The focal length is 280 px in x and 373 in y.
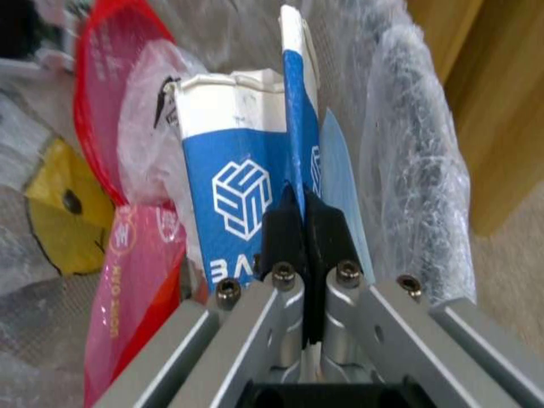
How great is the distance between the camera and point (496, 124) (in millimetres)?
526

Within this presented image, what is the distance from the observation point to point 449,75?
0.594 metres

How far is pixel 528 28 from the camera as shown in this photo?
1.529ft

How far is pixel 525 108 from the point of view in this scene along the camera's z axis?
18.44 inches
